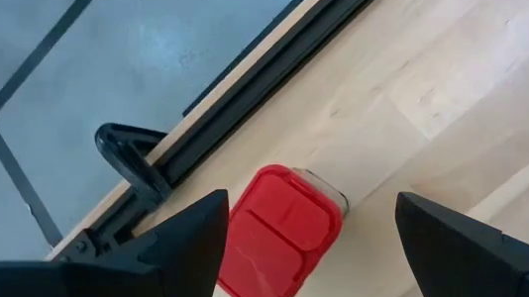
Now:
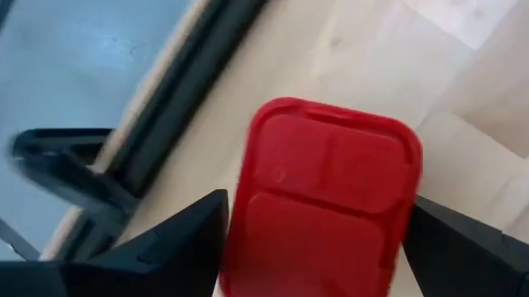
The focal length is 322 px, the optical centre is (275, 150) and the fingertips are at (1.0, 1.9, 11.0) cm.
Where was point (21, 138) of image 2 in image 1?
[103, 127]
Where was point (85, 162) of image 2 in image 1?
[141, 154]
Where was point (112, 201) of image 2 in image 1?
[154, 186]
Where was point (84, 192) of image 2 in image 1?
[137, 174]
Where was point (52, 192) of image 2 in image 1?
[115, 169]
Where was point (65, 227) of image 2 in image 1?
[114, 196]
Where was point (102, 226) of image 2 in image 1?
[142, 202]
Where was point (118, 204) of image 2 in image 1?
[158, 189]
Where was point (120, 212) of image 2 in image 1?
[158, 195]
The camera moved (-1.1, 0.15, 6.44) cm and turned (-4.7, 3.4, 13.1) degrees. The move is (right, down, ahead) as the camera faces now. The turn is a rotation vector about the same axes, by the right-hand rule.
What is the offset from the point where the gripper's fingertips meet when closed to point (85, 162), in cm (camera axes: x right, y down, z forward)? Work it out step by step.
In image 1: (141, 154)
Lens distortion: small
Without the rotation = (141, 154) rotated by (4.7, -3.4, -13.1) degrees = (120, 161)
Shift in x = 120 - 85 = 35 px
Pixels from centre = 120 - 275 = -155 px
Depth = (focal length · move right - pixels from centre · move ahead) / shift = (322 · (-1.1) - (-155) · 6.44) / 35 = (-354.2 - (-998.2)) / 35 = 644 / 35 = 18.4 cm
Right of the camera = (x - centre x) · depth / focal length = (85 - 275) · 18.4 / 322 = -10.9 cm
Down from the camera = (y - centre y) · depth / focal length = (162 - 150) · 18.4 / 322 = 0.7 cm
From the fingertips = (right, down, depth) - fingertips = (-10.9, 0.7, 18.4) - (1.0, 1.9, 11.0) = (-11.9, -1.2, 7.4) cm
Between the fingers? no
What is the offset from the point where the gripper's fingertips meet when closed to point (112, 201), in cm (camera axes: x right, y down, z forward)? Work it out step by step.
In image 1: (154, 186)
Lens distortion: small
Without the rotation = (154, 186) rotated by (4.7, -3.4, -13.1) degrees = (142, 189)
Shift in x = 142 - 112 = 30 px
Pixels from centre = 142 - 275 = -133 px
Depth = (focal length · move right - pixels from centre · move ahead) / shift = (322 · (-1.1) - (-133) · 6.44) / 30 = (-354.2 - (-856.52)) / 30 = 502.32 / 30 = 16.7 cm
Right of the camera = (x - centre x) · depth / focal length = (112 - 275) · 16.7 / 322 = -8.5 cm
Down from the camera = (y - centre y) · depth / focal length = (201 - 150) · 16.7 / 322 = 2.6 cm
From the fingertips = (right, down, depth) - fingertips = (-8.5, 2.6, 16.7) - (1.0, 1.9, 11.0) = (-9.5, 0.7, 5.7) cm
Between the fingers? no
